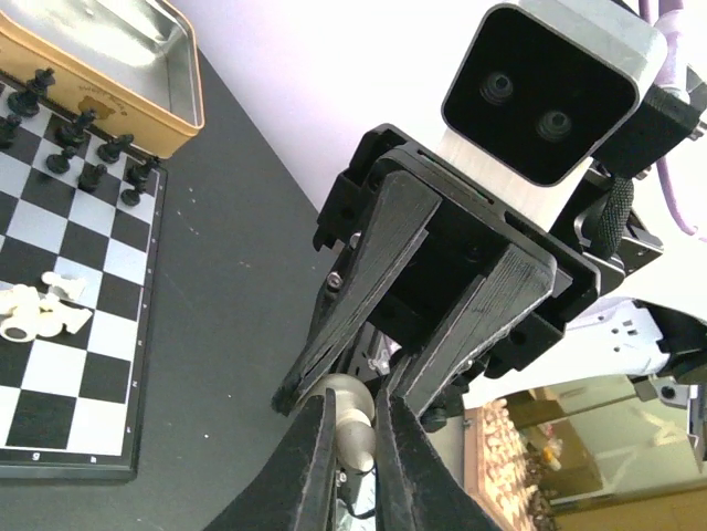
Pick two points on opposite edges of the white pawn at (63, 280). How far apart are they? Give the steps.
Real span: about 2.5 cm
Edges: (48, 271), (82, 292)
Span in the image = sqrt((82 - 48)^2 + (292 - 271)^2) = 40 px
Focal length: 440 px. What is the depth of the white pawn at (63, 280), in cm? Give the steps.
Depth = focal length * real span / span in the image = 440 * 2.5 / 40 = 27.5 cm
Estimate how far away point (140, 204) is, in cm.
37.9
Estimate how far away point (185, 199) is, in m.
0.452
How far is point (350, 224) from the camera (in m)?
0.180
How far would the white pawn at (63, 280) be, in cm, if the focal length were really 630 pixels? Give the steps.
Depth = focal length * real span / span in the image = 630 * 2.5 / 40 = 39.4 cm
